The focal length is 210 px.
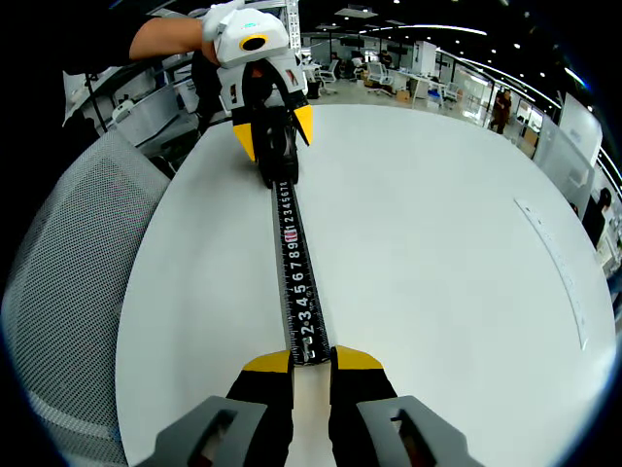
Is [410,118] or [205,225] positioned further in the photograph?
[410,118]

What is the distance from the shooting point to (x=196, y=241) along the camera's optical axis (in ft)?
0.596

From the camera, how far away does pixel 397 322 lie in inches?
5.06

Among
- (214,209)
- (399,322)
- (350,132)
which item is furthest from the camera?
(350,132)

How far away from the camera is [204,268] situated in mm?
163

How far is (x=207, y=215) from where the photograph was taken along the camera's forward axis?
20.2cm

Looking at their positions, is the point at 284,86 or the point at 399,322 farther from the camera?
the point at 284,86

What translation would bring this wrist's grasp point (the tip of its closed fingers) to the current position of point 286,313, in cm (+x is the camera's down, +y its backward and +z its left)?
(-1.6, -1.2, 2.3)

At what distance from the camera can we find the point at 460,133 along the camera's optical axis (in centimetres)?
34.9

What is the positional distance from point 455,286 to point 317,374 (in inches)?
4.99

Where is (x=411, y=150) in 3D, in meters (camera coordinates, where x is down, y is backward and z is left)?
(-0.151, -0.265, -0.152)

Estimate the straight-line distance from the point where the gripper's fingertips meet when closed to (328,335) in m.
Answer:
0.008

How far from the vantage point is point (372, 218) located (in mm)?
185

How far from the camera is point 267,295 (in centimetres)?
14.7

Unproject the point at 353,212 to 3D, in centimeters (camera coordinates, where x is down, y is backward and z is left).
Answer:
(-3.4, -19.0, -3.8)

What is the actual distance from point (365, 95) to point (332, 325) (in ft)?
13.956

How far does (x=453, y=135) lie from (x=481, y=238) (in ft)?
1.070

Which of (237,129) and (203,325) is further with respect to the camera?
(237,129)

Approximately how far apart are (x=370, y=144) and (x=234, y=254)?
24.9 centimetres

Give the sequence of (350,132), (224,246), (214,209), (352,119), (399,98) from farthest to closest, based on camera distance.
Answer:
(399,98) → (352,119) → (350,132) → (214,209) → (224,246)

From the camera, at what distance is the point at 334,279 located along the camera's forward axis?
0.497ft

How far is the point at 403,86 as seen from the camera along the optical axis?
2988 millimetres

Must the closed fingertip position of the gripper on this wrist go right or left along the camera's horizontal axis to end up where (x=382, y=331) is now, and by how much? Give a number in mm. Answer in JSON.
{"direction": "right", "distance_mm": 43}

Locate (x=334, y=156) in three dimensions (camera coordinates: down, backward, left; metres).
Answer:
(-0.123, -0.255, -0.029)

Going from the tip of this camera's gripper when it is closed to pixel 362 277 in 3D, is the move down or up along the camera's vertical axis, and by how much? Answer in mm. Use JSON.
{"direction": "up", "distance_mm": 40}

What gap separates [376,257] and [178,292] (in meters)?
0.173

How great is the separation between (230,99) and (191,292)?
0.229m
